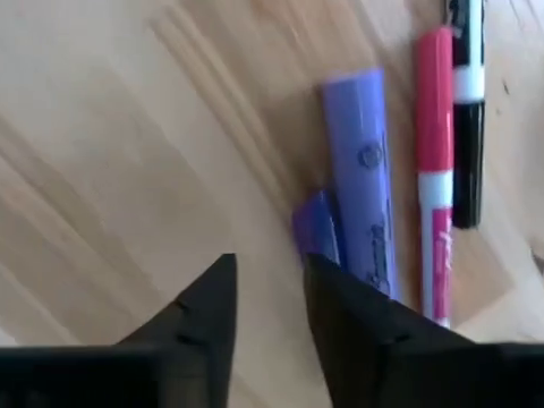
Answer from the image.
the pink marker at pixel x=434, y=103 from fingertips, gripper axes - right 5cm, up 4cm, forward 3cm
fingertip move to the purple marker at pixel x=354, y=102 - right 2cm, up 5cm, forward 2cm
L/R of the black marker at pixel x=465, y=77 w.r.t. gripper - right
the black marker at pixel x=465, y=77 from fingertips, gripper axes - right 6cm, up 5cm, forward 3cm
